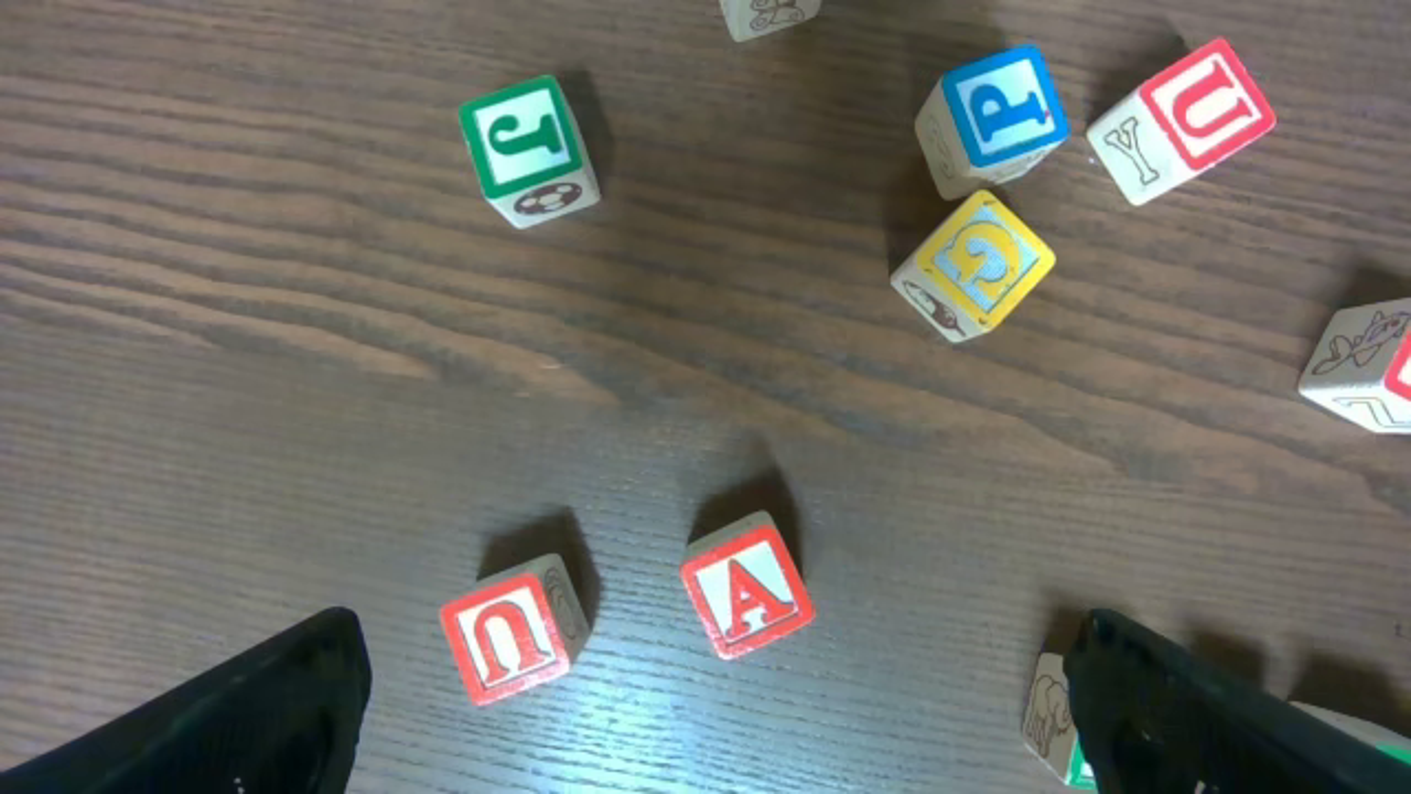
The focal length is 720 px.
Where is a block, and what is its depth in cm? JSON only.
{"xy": [1198, 111], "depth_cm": 20.1}
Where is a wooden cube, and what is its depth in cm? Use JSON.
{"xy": [977, 265], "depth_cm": 20.1}
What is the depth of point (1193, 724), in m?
0.07
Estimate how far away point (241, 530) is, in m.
0.23
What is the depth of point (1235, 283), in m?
0.23
